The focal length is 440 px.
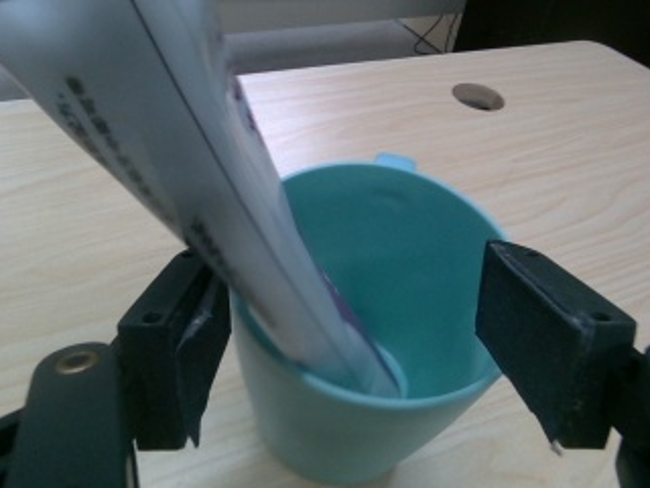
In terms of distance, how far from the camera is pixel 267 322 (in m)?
0.083

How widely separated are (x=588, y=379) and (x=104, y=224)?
0.825 feet

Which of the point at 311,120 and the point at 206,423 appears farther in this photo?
the point at 311,120

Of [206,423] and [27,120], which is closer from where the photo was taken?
[206,423]

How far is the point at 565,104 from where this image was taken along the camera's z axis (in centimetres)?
41.5

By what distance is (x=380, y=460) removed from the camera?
12.6 cm

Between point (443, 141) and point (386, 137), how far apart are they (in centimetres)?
4.6

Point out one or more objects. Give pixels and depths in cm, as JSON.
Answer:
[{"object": "teal cup", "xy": [421, 297], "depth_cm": 17.7}]

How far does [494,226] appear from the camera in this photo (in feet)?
0.423

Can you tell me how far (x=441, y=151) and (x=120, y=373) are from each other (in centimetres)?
31.5

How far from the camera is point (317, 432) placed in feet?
0.336

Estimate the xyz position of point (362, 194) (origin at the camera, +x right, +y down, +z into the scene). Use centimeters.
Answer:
(1.4, -1.8, 16.1)

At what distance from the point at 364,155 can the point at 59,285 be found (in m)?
0.215

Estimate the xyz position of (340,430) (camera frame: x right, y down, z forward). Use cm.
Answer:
(0.3, 4.0, 9.5)

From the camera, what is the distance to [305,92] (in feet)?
1.241

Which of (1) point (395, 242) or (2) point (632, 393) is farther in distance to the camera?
(1) point (395, 242)

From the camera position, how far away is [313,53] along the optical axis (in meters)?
1.741

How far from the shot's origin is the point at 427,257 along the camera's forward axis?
16.8 cm
